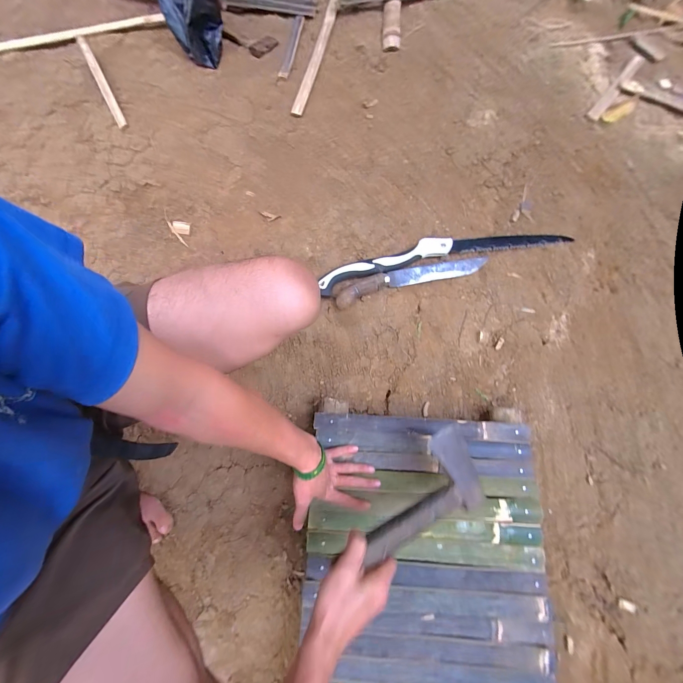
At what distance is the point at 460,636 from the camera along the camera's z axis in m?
0.480

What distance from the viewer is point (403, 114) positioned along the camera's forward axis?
0.789 metres

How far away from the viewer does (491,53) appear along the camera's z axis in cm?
84.1

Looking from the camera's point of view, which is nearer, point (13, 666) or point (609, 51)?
point (13, 666)

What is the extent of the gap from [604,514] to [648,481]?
0.112 metres

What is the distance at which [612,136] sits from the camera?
0.763 meters

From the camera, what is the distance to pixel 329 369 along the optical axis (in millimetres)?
656

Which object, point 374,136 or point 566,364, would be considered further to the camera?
point 374,136

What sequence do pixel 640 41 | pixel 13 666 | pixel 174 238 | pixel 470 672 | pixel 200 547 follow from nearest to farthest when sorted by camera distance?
pixel 13 666
pixel 470 672
pixel 200 547
pixel 174 238
pixel 640 41

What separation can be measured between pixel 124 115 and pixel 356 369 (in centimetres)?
95.4

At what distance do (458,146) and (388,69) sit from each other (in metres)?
0.332

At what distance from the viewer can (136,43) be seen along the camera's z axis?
0.905 meters

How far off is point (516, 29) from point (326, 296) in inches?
38.98

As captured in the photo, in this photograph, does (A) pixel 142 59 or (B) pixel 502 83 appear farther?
(A) pixel 142 59

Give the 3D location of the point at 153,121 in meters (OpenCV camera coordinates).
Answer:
(-0.523, -0.611, 0.823)

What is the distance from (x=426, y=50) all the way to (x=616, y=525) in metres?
1.281

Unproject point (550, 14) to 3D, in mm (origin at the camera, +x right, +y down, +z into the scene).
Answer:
(621, -971, 878)

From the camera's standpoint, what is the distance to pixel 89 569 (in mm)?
357

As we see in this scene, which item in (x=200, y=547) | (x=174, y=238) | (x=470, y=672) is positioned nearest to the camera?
(x=470, y=672)

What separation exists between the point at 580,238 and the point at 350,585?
2.708 feet

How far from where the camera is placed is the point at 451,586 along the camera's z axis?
496 millimetres

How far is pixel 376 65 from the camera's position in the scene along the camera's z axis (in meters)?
0.839

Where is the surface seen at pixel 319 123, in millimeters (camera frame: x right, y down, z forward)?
(-61, -596, 809)
